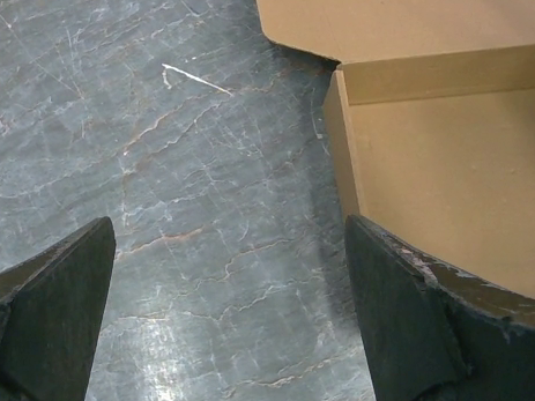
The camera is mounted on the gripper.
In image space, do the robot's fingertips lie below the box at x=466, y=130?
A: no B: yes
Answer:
B
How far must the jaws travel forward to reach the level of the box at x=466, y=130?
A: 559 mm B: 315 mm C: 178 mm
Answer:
C
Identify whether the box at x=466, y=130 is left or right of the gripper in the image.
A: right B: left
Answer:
A
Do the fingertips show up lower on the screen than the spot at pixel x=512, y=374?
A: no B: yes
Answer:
A
